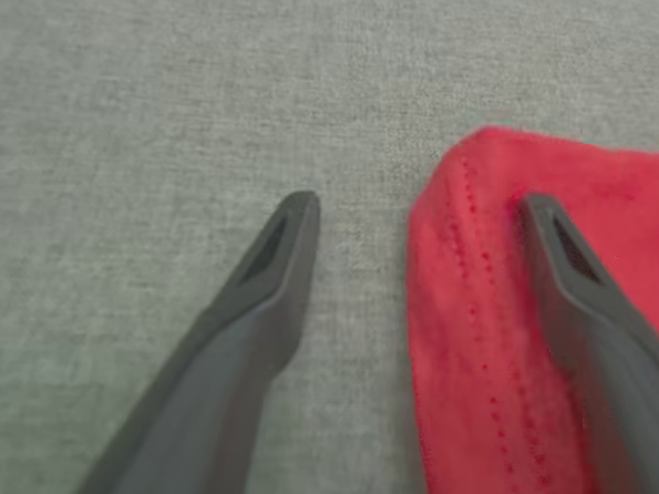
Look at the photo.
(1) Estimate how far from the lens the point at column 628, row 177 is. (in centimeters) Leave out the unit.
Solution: 11.9
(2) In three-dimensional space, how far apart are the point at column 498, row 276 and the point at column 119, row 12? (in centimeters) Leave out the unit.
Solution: 11.6
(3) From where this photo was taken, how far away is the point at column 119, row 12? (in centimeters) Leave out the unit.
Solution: 14.5
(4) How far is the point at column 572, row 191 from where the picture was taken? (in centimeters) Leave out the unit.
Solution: 11.5
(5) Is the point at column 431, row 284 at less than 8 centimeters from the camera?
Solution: no
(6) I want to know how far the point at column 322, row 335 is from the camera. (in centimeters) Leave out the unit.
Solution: 10.4
